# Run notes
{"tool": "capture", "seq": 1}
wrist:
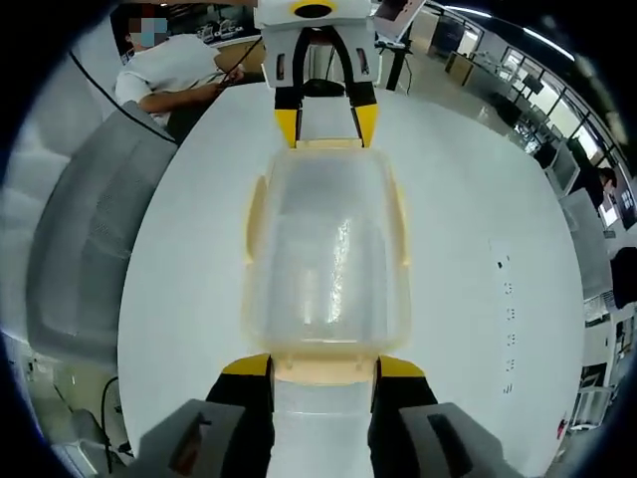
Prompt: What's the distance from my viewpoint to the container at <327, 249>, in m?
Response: 0.193 m or so.

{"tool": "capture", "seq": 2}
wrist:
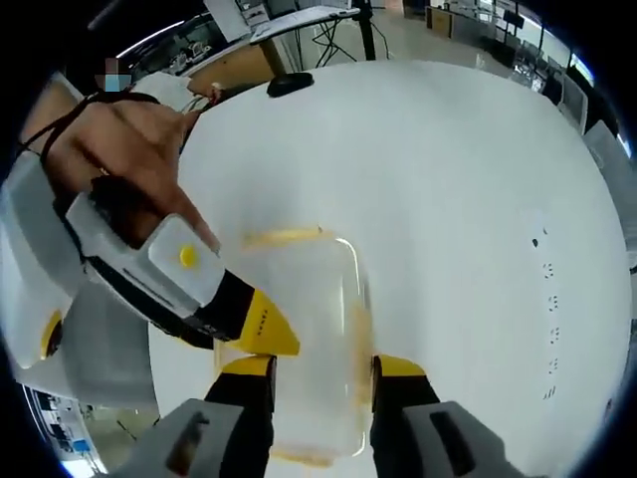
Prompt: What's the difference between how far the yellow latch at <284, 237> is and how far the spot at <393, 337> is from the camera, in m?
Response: About 0.056 m further away.

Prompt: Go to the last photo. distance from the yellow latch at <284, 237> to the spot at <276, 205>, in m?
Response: Around 0.046 m.

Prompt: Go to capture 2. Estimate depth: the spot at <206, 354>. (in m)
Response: Close to 0.215 m.

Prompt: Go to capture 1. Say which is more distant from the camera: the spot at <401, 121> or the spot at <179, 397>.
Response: The spot at <401, 121>, it's more distant.

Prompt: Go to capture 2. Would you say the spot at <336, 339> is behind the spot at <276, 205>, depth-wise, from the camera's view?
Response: No

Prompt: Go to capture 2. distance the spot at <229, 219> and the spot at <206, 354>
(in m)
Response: It comes to 0.183 m.

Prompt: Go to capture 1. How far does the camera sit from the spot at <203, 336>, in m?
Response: Roughly 0.201 m from the viewpoint.

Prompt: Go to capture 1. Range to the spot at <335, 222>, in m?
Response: 0.201 m or so.

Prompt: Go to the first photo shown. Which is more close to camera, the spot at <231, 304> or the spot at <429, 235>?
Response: The spot at <231, 304>.

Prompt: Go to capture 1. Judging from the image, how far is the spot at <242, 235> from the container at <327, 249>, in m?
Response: ~0.117 m

